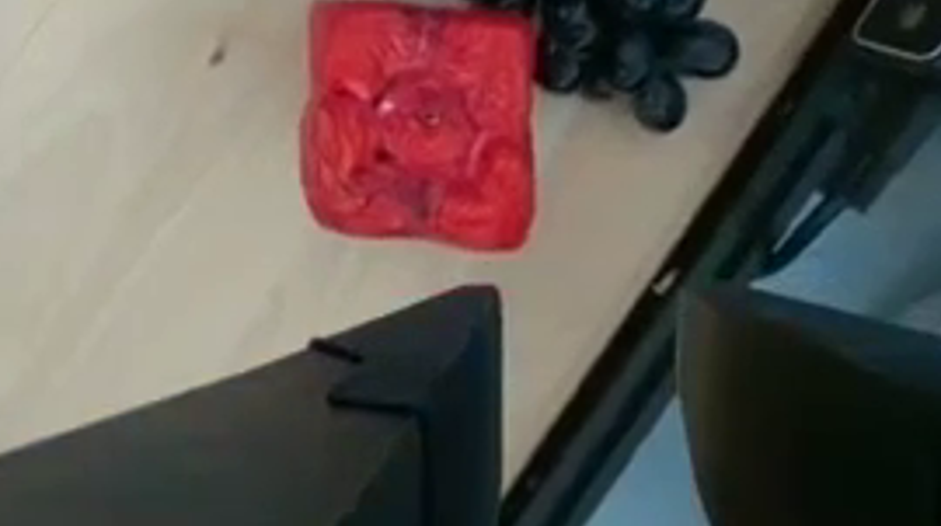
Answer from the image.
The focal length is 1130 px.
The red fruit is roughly 0.052 m across.
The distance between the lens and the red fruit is 0.258 m.
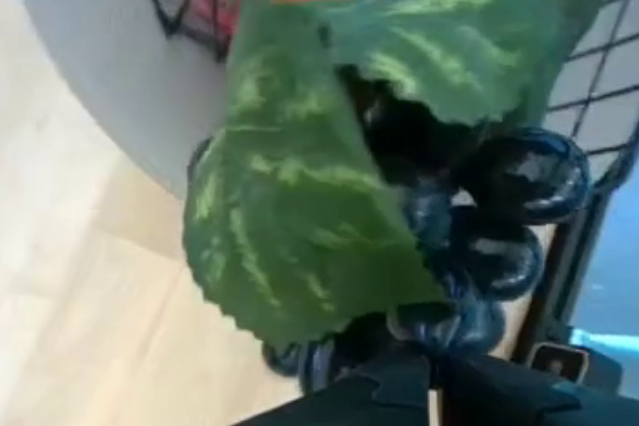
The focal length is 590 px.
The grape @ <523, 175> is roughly 0.025 m across.
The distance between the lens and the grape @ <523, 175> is 0.112 m.
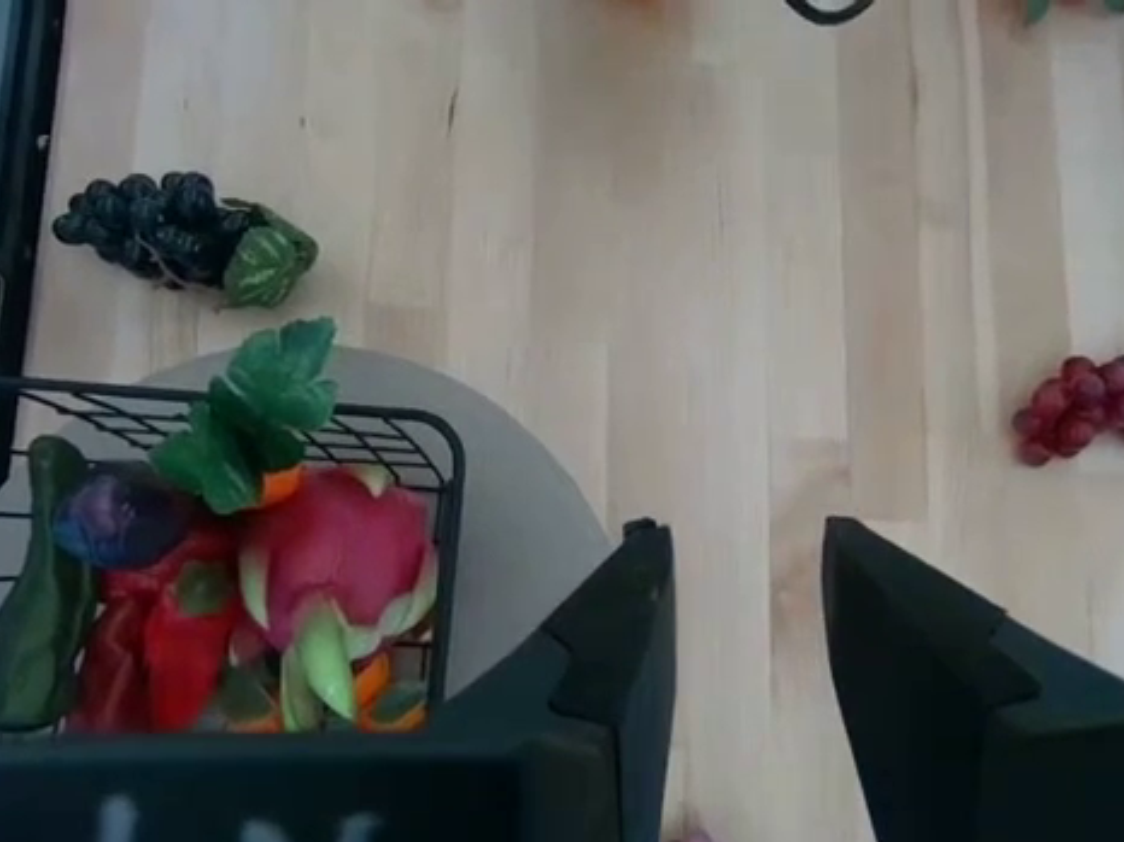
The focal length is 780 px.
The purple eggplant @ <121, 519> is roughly 0.037 m across.
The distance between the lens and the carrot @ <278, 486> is 0.317 m.
